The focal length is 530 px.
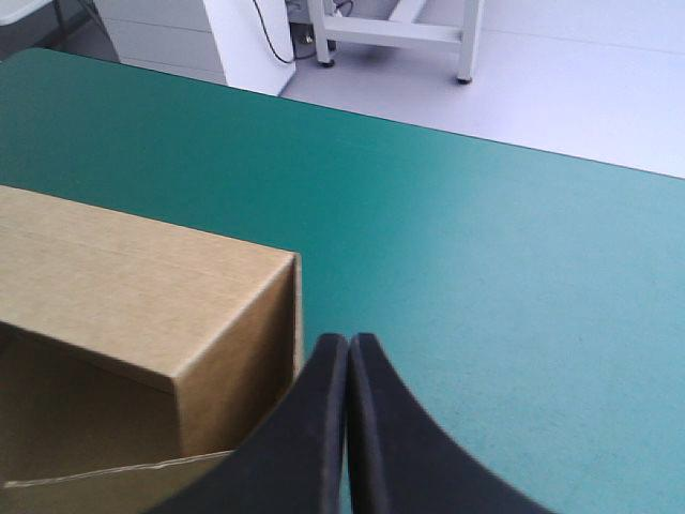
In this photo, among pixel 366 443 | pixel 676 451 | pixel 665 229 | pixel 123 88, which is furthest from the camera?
pixel 123 88

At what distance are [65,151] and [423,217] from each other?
43.3 centimetres

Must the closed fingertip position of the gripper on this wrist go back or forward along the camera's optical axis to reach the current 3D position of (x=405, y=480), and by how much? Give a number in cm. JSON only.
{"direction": "back", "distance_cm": 5.6}

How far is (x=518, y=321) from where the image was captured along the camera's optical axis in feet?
1.428

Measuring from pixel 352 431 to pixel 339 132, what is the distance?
0.538m

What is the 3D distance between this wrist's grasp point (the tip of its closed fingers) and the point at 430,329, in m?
0.327

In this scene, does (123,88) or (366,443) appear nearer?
(366,443)

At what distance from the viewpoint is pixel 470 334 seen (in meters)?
0.431

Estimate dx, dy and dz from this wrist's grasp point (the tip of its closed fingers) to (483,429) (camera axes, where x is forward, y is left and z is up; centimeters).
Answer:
(25.9, -10.1, -11.0)

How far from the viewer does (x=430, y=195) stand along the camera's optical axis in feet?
1.766

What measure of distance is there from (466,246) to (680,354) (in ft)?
0.602

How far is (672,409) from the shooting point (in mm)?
380

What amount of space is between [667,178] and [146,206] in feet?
1.738

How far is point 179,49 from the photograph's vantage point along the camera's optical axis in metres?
1.252

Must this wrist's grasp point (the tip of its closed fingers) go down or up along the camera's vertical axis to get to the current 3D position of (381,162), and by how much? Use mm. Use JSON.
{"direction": "up", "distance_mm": 109}

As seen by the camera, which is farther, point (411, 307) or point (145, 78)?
point (145, 78)

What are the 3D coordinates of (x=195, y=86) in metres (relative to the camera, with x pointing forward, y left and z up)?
(0.705, 0.193, 0.194)

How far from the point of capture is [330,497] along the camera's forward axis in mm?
62

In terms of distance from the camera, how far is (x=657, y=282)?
1.475 feet

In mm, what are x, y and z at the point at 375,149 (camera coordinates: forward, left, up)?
(593, -38, 93)

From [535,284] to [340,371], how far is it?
0.396m

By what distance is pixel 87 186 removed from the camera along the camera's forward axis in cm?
59.2

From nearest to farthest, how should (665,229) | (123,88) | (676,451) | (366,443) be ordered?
1. (366,443)
2. (676,451)
3. (665,229)
4. (123,88)

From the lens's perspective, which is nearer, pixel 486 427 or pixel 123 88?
pixel 486 427

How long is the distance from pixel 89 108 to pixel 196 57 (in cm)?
61.6

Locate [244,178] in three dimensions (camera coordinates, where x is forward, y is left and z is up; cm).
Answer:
(58.0, 10.6, 5.9)

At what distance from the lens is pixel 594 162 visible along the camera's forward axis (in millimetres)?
550
